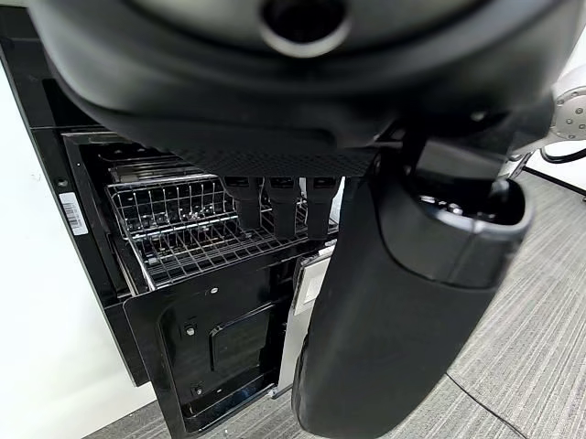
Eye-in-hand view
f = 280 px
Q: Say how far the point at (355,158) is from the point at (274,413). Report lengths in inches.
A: 31.2 in
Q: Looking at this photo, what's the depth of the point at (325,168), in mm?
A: 78 mm
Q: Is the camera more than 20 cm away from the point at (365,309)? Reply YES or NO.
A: NO
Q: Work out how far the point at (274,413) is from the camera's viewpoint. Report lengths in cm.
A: 70.2 cm
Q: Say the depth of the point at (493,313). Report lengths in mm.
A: 1076 mm
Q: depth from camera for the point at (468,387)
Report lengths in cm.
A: 83.2 cm
